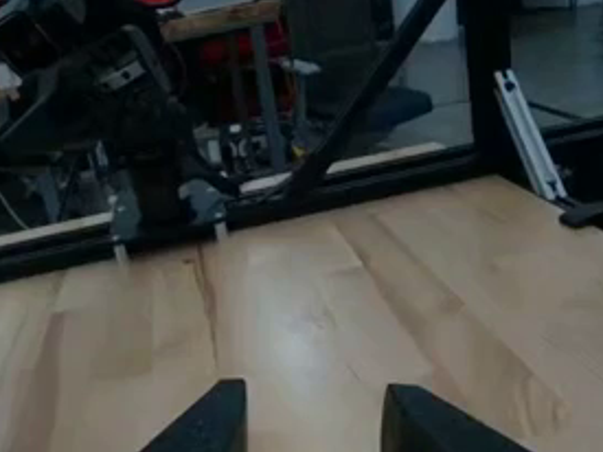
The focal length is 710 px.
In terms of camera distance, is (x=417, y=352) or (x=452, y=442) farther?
(x=417, y=352)

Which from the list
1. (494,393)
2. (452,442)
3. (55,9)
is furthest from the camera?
(55,9)

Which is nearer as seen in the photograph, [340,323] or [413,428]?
[413,428]

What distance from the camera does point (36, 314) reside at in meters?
0.64

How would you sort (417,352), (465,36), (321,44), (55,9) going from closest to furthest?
(417,352), (55,9), (465,36), (321,44)

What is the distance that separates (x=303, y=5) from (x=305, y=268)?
290.2cm

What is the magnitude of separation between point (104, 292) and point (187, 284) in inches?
3.23

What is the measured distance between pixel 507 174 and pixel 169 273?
1.211ft

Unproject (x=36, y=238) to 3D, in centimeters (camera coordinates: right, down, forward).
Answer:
(-30.8, 1.4, 80.9)

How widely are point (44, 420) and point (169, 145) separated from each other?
342 millimetres

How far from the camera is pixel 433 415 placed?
0.09 m

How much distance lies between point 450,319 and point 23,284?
1.474 feet

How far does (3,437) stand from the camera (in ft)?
1.46

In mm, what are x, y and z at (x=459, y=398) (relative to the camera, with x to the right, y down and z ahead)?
(92, 101, 414)

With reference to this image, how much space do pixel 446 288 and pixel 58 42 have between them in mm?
348

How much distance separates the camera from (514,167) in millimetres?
757

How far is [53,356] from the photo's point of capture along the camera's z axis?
54.7 cm

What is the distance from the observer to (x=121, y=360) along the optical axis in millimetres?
525

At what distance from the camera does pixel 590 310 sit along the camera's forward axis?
0.49 metres

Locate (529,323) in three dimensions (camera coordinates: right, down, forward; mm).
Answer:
(152, 66, 482)

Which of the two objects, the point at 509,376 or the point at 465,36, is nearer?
the point at 509,376

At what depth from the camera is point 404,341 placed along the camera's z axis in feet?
1.60

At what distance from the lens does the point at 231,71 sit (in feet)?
9.12
